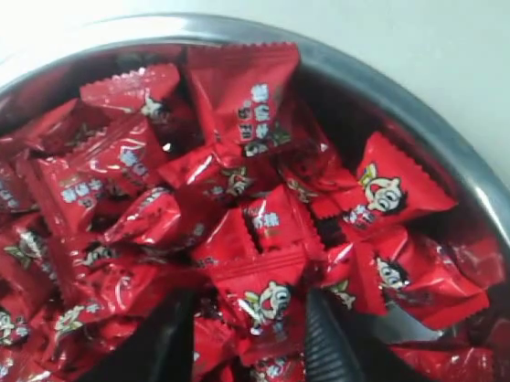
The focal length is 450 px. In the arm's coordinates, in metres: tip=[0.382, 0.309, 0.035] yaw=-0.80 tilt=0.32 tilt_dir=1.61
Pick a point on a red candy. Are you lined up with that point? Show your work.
Red candy: pixel (464, 370)
Where the gripper would land: (262, 299)
Offset right in the picture ~ 0.063 m
Offset up in the picture ~ -0.023 m
Picture right, in the arm's axes = (cos(yaw), sin(yaw)) = (cos(-0.80), sin(-0.80)) = (0.697, -0.717)
Picture up, in the arm's axes = (-sin(yaw), cos(yaw)) = (0.717, 0.697)
Move = offset right * picture right + offset up * picture up = 0.063 * (0.697, -0.717) + (-0.023) * (0.717, 0.697) = (0.027, -0.061) m
Target = tip + move = (0.382, 0.309) + (0.027, -0.061) = (0.409, 0.248) m
Length of the move = sqrt(0.027**2 + (-0.061)**2) = 0.067 m
Lined up (within 0.02 m)? 0.067 >= 0.02, so no
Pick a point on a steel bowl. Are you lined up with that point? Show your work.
Steel bowl: pixel (352, 98)
Where the gripper would land: (262, 299)
Offset right in the picture ~ 0.023 m
Offset up in the picture ~ 0.060 m
Picture right, in the arm's axes = (cos(yaw), sin(yaw)) = (cos(-0.80), sin(-0.80)) = (0.697, -0.717)
Picture up, in the arm's axes = (-sin(yaw), cos(yaw)) = (0.717, 0.697)
Move = offset right * picture right + offset up * picture up = 0.023 * (0.697, -0.717) + 0.060 * (0.717, 0.697) = (0.059, 0.025) m
Target = tip + move = (0.382, 0.309) + (0.059, 0.025) = (0.441, 0.334) m
Length of the move = sqrt(0.059**2 + 0.025**2) = 0.064 m
Lined up (within 0.02 m)? 0.064 >= 0.02, so no
